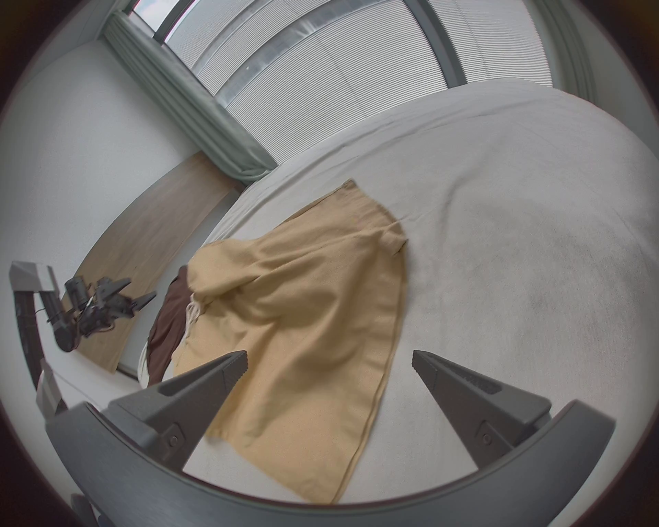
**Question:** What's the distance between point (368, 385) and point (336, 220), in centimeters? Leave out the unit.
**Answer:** 19.8

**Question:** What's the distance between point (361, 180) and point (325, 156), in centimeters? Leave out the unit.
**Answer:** 33.5

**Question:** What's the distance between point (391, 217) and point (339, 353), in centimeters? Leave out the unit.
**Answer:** 15.3

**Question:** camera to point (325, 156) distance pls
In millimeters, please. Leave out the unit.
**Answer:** 559

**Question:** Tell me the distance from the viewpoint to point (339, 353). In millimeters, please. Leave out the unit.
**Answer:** 135

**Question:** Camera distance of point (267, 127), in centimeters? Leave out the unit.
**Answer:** 99.3

